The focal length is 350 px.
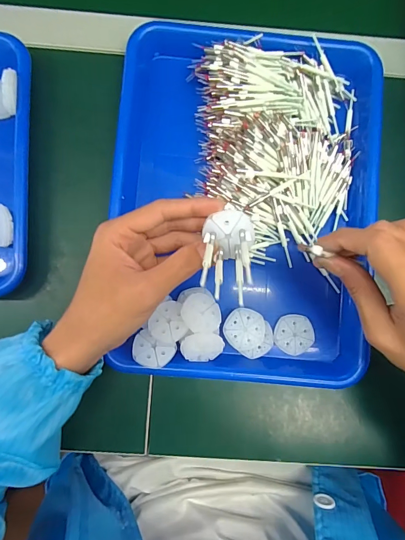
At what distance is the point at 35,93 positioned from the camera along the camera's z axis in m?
0.351

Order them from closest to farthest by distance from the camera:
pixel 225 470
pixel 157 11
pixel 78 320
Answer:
pixel 78 320, pixel 225 470, pixel 157 11

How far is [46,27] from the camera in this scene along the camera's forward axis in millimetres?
386

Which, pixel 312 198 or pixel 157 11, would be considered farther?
pixel 157 11

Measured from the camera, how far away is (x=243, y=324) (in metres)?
0.329

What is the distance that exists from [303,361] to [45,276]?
0.268 metres

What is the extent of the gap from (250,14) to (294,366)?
1.275m

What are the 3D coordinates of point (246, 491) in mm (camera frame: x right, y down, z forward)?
(47, 236, 374)

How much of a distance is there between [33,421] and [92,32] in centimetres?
40.9

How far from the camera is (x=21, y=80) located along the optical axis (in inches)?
12.94

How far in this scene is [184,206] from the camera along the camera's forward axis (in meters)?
0.251

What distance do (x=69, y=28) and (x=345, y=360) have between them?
0.458 meters

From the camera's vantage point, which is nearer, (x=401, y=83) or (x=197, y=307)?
(x=197, y=307)

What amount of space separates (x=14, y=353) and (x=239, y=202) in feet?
0.729

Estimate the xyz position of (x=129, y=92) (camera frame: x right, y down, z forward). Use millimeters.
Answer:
(-69, -168, 334)

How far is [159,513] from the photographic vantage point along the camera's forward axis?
364 mm

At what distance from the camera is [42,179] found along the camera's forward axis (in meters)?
0.355

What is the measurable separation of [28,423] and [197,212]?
185 millimetres

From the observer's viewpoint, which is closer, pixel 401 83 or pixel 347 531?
pixel 347 531

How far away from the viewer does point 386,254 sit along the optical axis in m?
0.204

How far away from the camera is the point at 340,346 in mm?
340

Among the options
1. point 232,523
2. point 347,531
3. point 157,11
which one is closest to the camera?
point 347,531

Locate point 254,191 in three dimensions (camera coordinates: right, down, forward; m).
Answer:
(0.048, -0.073, 0.326)
